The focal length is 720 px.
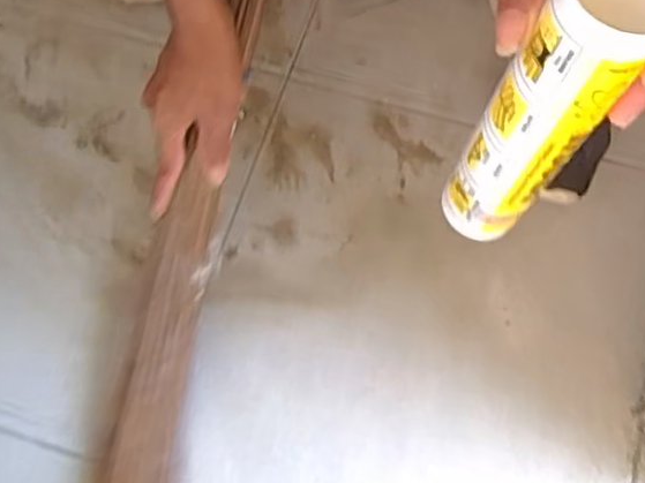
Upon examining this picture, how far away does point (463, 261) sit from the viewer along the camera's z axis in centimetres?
71.3

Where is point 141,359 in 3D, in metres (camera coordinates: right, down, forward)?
(-0.153, 0.097, 0.629)

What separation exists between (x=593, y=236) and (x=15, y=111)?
25.05 inches

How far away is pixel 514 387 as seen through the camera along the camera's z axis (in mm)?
674

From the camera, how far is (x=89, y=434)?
2.153 feet

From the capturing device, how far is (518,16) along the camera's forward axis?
0.965ft

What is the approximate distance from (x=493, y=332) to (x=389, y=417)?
12.6cm

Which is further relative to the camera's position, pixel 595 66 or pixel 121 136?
pixel 121 136

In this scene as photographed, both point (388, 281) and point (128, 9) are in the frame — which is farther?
point (128, 9)

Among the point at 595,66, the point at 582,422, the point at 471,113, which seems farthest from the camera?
the point at 471,113

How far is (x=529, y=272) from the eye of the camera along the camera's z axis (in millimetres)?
704

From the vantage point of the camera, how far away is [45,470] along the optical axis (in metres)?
0.72

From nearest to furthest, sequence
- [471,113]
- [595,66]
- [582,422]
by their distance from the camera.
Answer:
1. [595,66]
2. [582,422]
3. [471,113]

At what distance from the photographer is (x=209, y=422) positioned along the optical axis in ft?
2.23

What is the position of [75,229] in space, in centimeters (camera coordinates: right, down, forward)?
(-25.3, -1.4, 75.0)

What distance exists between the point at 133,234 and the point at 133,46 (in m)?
0.22

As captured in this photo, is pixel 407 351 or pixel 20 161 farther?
pixel 20 161

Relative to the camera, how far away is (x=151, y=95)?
0.58 metres

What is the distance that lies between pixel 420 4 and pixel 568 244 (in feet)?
1.06

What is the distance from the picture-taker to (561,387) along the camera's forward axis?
0.67 meters

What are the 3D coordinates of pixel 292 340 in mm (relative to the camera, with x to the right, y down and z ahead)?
(-28, 92, 700)

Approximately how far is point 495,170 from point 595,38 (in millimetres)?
120

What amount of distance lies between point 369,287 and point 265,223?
0.12 meters
